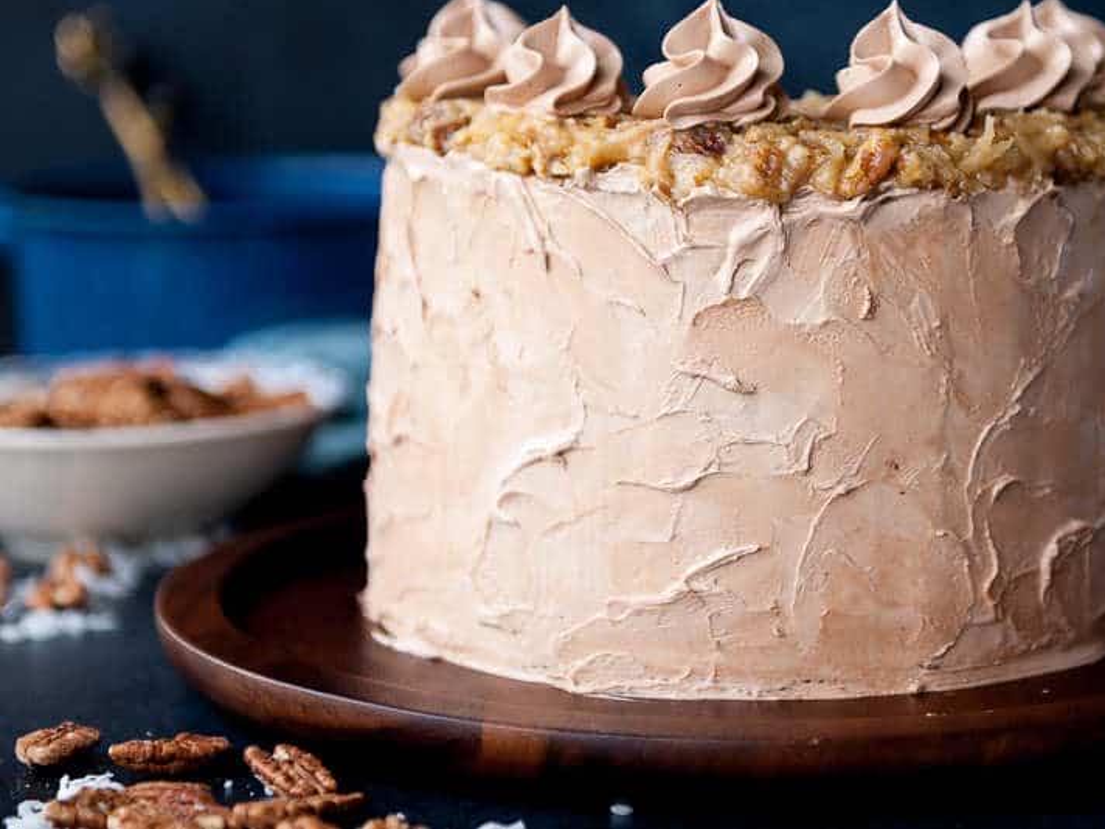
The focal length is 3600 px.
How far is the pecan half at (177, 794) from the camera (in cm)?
87.0
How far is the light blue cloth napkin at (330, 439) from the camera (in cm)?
136.2
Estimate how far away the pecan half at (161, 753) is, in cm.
89.9
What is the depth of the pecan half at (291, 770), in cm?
88.5
